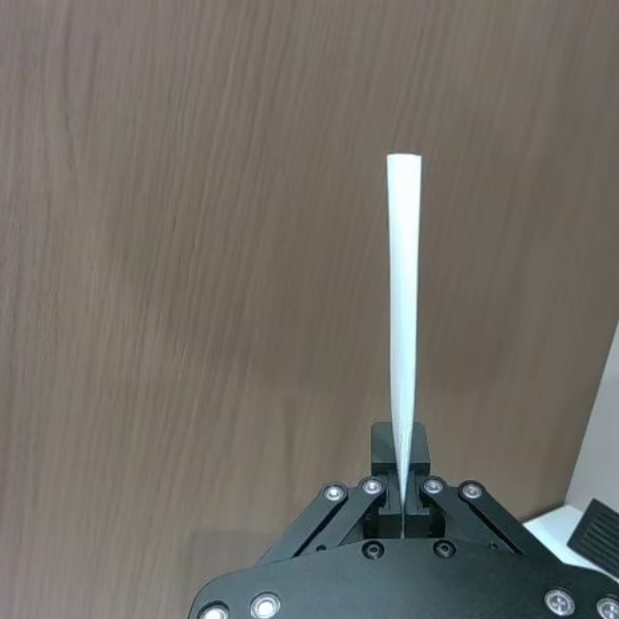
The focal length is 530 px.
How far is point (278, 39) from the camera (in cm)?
27.3
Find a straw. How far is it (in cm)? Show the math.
Location: (404, 307)
Edge pixels: (404, 154), (404, 506)
Apparent span = 506 - 154 = 352 px
True span ≈ 10.3 cm
Distance = focal length × true span / apparent span = 530 × 10.3 / 352 = 15.5 cm
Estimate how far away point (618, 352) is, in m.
0.67
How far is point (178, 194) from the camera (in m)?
0.26
